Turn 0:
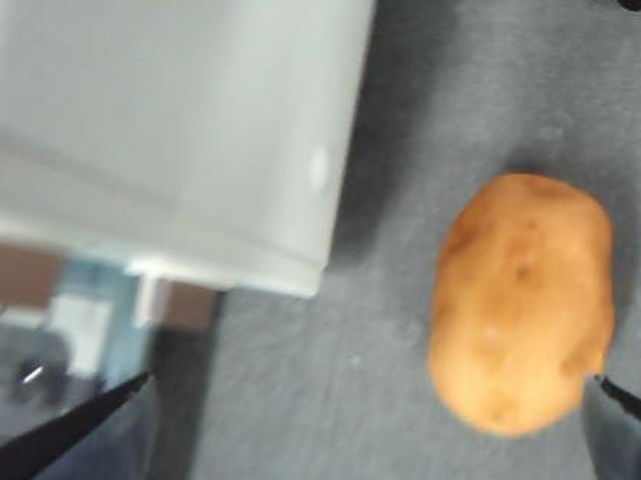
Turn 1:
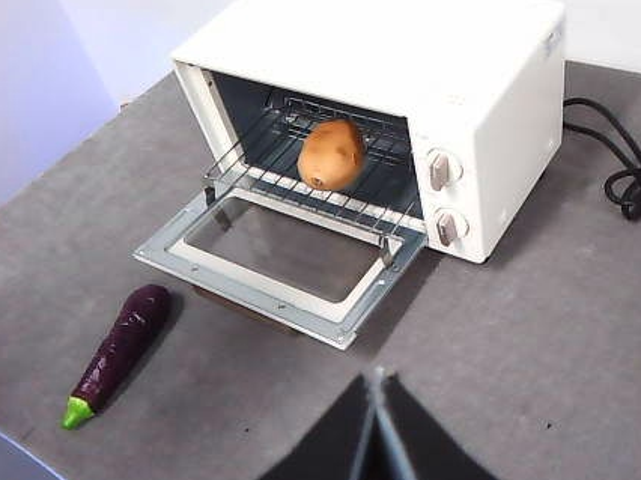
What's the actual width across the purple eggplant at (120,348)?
4.2 cm
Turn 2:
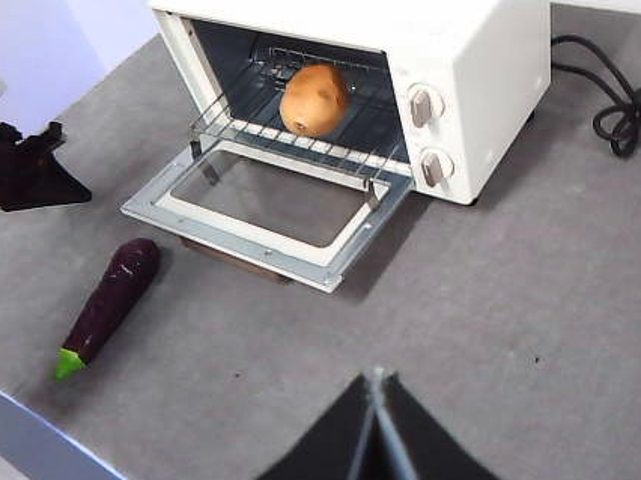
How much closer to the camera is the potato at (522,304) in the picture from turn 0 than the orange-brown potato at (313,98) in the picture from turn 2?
44.1 cm
